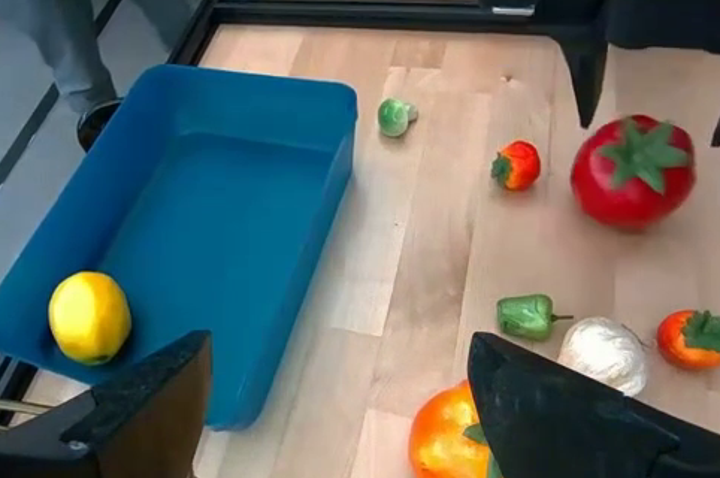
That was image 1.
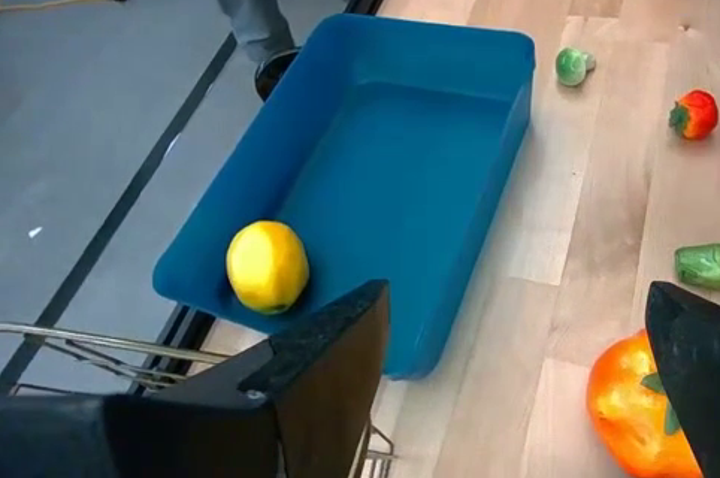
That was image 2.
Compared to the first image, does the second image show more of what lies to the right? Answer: no
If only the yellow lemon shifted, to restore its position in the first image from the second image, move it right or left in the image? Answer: left
